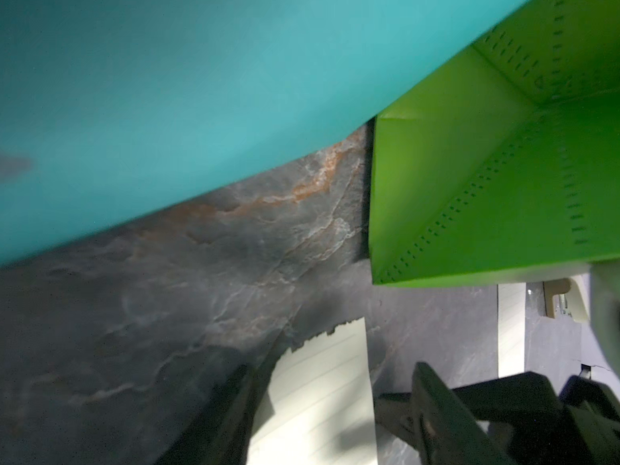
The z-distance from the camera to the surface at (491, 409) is 9 centimetres.
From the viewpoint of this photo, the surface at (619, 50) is 8 centimetres away.
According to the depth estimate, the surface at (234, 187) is 10 centimetres from the camera.
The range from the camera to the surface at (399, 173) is 12 centimetres.
